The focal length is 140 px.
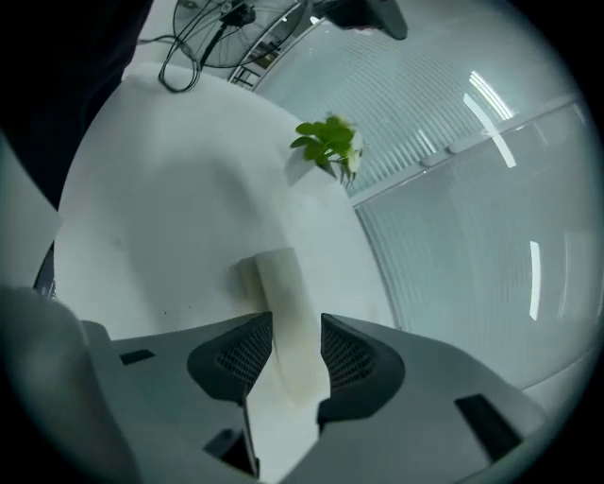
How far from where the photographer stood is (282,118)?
37.8cm

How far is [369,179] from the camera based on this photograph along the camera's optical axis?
45.6cm

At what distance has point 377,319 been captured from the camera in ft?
1.171

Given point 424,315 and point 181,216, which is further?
point 424,315

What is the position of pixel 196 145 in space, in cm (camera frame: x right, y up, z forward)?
(-14.4, 13.3, 14.7)

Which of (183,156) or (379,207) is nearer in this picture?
(183,156)

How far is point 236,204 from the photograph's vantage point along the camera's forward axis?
16.7 cm

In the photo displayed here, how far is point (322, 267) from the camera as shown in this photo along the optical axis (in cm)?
24.9

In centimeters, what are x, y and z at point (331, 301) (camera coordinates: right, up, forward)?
(5.2, -10.3, 23.6)

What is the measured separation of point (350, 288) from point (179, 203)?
32.5 centimetres

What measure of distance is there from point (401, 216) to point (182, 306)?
544 mm

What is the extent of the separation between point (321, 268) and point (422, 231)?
0.374 meters

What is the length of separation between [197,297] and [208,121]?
267mm

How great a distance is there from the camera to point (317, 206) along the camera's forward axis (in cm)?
31.1

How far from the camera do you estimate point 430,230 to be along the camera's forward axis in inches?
13.86

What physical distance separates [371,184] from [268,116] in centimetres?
39.3

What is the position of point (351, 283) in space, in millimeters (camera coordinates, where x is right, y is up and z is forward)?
(112, -93, 306)

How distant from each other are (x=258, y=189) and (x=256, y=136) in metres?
0.145

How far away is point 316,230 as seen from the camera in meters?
0.277

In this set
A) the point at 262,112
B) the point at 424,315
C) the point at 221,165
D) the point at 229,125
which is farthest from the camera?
the point at 424,315

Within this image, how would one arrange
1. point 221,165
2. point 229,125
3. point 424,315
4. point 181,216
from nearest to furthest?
1. point 181,216
2. point 221,165
3. point 229,125
4. point 424,315

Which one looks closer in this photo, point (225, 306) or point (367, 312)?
point (225, 306)

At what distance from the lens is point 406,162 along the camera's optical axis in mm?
370
